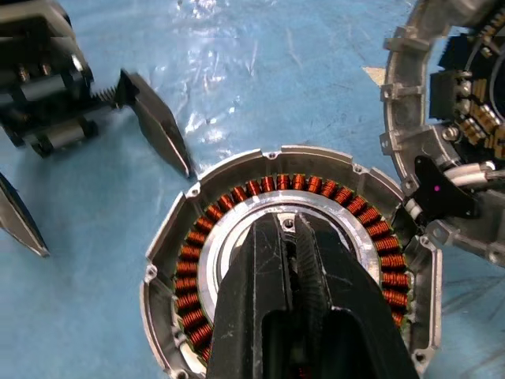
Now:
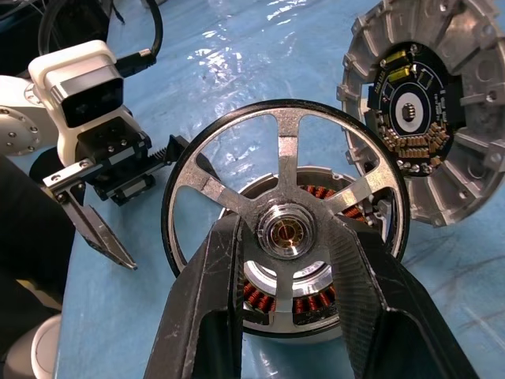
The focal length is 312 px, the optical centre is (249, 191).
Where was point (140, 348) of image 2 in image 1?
out of view
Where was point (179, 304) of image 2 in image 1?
on the gripper
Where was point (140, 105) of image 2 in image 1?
[88, 19]
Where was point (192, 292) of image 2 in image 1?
on the gripper
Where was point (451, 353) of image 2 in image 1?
on the gripper
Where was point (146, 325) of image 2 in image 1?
[46, 350]
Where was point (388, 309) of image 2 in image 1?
on the gripper
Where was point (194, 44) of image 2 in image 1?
out of view
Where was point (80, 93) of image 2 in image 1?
out of view
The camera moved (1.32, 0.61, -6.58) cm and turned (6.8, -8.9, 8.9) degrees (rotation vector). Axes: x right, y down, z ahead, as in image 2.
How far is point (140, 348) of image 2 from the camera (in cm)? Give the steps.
Match in image 1: out of view, so can't triangulate
Estimated depth ≈ 18.2 cm
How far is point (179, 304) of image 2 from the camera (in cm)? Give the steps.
Match in image 1: it moves with the camera, so can't triangulate
Estimated depth ≈ 6.3 cm
